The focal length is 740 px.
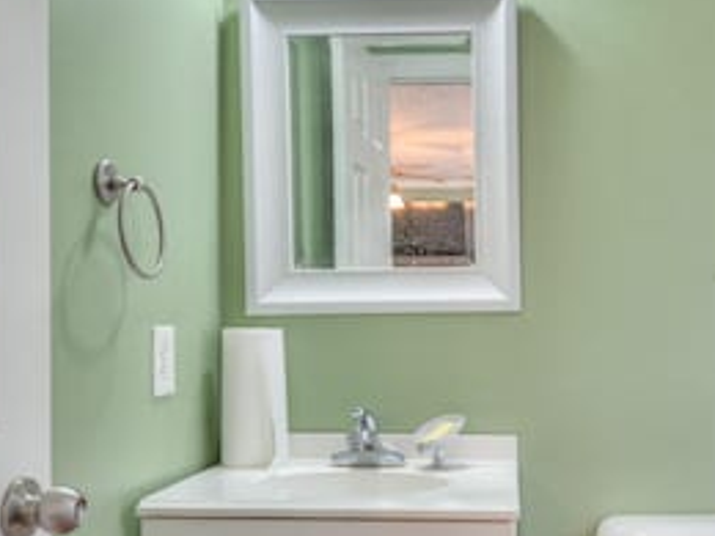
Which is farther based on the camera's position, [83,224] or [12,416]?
[83,224]

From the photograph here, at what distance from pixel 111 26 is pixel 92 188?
0.86 ft

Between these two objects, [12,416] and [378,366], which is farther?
[378,366]

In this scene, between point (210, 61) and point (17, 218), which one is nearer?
point (17, 218)

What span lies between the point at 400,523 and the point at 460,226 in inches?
26.2

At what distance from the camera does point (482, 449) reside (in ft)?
4.90

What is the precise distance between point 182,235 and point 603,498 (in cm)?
98

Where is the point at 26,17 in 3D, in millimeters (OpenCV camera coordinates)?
(-317, -244, 849)

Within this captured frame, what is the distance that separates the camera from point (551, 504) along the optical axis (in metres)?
1.45

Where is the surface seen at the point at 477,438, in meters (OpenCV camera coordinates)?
(0.25, 0.36, 1.50)

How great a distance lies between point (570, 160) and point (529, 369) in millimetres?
443

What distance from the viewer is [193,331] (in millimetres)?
1512

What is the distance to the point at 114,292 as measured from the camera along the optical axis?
1.23 m

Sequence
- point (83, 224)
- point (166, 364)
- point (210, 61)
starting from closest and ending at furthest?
point (83, 224) → point (166, 364) → point (210, 61)

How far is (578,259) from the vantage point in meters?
1.50

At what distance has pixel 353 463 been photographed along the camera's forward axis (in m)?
1.49

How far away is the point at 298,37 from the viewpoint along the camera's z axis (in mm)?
1666

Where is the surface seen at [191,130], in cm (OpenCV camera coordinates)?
(-30, -25, 154)

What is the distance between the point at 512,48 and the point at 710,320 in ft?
2.26

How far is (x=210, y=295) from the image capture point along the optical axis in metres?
1.60

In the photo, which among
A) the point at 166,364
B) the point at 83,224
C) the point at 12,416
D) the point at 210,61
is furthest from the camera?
the point at 210,61

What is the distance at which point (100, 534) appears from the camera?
1.15 metres

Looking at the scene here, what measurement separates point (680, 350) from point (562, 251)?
1.05ft
